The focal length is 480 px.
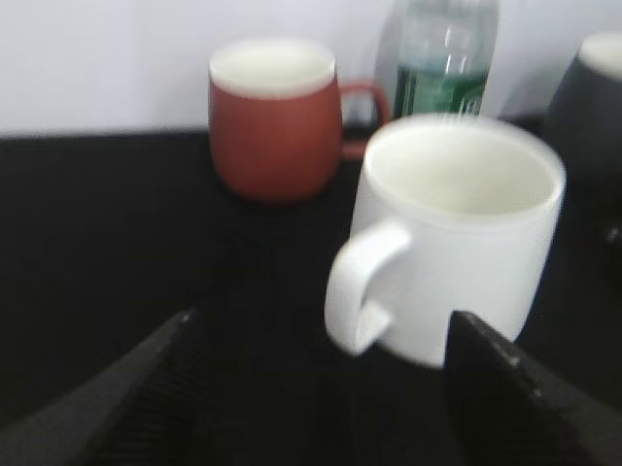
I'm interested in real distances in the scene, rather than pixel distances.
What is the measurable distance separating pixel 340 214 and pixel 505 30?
203 millimetres

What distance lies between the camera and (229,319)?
0.237 metres

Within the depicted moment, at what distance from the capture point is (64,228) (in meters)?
0.294

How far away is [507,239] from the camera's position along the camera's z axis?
0.628 feet

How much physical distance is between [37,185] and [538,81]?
0.392 m

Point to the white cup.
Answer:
[466, 219]

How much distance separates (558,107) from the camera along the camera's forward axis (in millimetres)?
331

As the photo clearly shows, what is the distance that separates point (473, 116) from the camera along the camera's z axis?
1.062 ft

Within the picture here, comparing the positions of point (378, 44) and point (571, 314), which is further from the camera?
point (378, 44)

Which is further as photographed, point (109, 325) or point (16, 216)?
point (16, 216)

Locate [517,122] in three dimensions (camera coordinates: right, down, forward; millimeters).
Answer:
(173, -79, 404)

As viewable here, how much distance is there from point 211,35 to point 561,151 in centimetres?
26.3

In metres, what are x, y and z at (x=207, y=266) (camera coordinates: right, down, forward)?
(-0.058, 0.028, 0.267)

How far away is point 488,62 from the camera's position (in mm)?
306

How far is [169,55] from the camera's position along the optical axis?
364 mm

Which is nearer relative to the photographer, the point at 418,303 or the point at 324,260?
the point at 418,303

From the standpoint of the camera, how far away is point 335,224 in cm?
29.6

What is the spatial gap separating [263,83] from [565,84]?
0.204 meters
